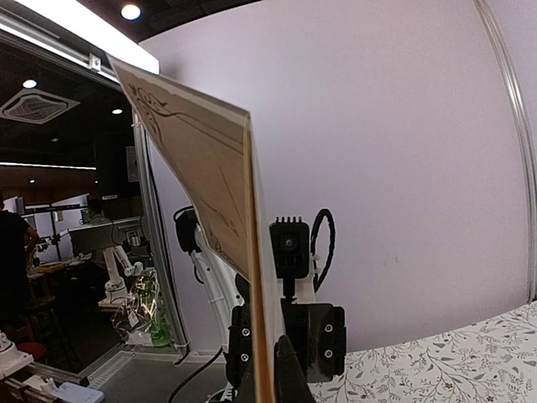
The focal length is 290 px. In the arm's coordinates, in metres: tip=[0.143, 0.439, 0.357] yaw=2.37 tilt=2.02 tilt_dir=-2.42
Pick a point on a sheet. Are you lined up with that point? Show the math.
Sheet: at (210, 168)
Where the gripper would land if lowered vertically: (273, 346)
Gap right in the picture ~ -0.015 m
Gap up in the picture ~ 0.027 m
Picture right, in the arm's axes = (cos(yaw), sin(yaw)) = (cos(2.37), sin(2.37)) = (-0.717, 0.697)
Picture up, in the arm's axes = (-sin(yaw), cos(yaw)) = (-0.697, -0.717)
Move = gap right * picture right + gap up * picture up = -0.015 * (-0.717, 0.697) + 0.027 * (-0.697, -0.717) = (-0.008, -0.030) m
Goal = tip + move = (0.143, 0.439) + (-0.008, -0.030) = (0.135, 0.409) m
Length of the move = sqrt((-0.008)**2 + (-0.030)**2) = 0.031 m
Lined up (within 0.02 m)? 0.031 >= 0.02, so no
